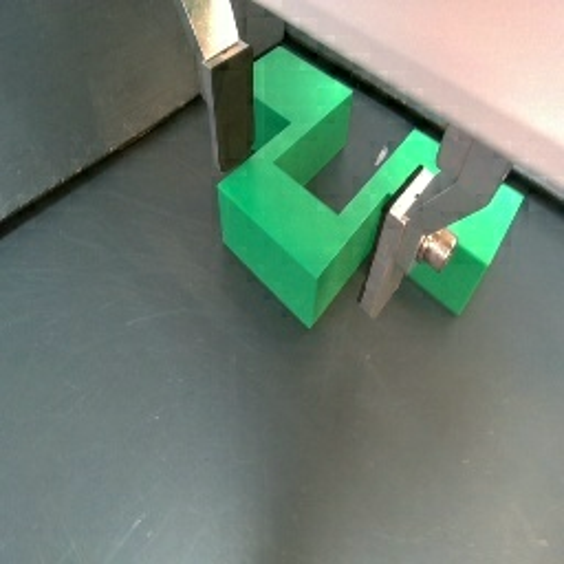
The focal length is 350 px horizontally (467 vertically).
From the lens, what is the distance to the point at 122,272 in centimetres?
17.5

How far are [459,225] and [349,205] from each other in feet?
0.163

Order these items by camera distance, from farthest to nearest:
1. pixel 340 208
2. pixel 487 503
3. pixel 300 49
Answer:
pixel 300 49
pixel 340 208
pixel 487 503

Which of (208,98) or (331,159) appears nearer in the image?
(208,98)

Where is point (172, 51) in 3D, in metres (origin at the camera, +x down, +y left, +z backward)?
(-0.116, 0.068, -0.227)

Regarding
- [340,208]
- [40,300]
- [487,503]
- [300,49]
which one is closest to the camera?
[487,503]

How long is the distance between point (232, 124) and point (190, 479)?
0.112 meters

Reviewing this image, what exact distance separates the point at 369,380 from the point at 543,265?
11.6 cm

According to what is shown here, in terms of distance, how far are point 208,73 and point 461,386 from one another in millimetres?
147

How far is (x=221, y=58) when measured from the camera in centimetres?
13.9

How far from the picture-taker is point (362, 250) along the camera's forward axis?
17.3 cm

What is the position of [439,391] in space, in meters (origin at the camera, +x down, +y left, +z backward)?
(0.035, -0.072, -0.150)

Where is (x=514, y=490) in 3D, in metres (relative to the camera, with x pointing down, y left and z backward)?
(0.060, -0.093, -0.132)

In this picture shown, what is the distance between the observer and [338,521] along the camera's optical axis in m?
0.126

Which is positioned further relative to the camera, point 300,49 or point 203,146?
point 300,49

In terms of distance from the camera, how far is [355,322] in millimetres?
166

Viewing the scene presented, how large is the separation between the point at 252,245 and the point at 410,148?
0.092 m

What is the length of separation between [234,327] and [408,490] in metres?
0.089

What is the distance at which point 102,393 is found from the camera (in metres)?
0.145

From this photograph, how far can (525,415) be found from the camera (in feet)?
0.480

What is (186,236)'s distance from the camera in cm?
18.7

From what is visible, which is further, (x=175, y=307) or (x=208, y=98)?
(x=175, y=307)

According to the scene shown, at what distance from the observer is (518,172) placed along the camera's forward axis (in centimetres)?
20.7
